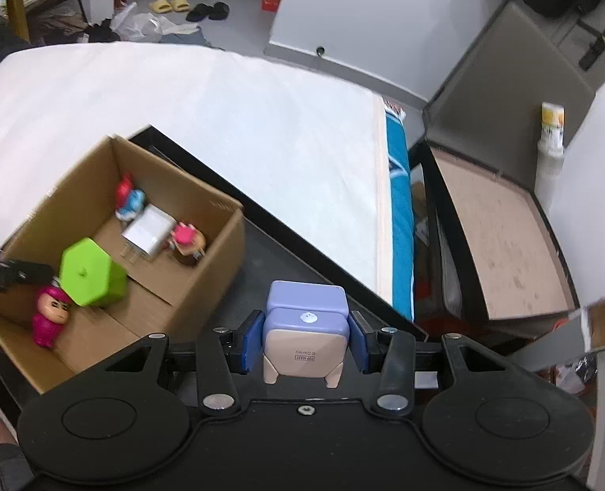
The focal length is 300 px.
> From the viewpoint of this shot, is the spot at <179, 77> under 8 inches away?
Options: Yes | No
No
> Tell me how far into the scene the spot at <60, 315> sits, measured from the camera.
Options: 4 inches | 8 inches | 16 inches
8 inches
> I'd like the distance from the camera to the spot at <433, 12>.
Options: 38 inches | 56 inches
38 inches
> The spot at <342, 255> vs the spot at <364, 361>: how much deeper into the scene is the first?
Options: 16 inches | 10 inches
10 inches
